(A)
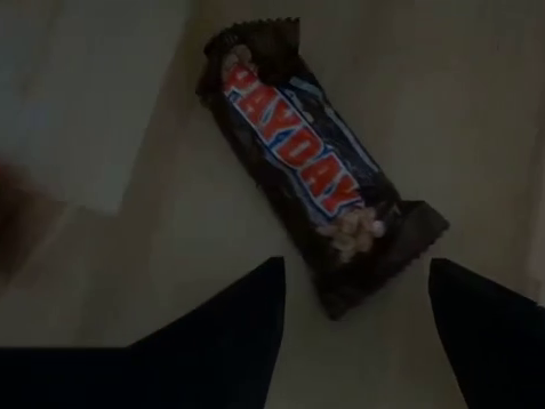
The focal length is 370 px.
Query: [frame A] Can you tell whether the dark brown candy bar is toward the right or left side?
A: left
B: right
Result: B
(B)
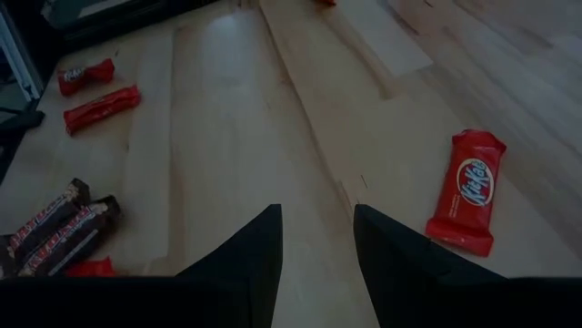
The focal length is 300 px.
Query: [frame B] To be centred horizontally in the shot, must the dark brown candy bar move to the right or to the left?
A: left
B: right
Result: B
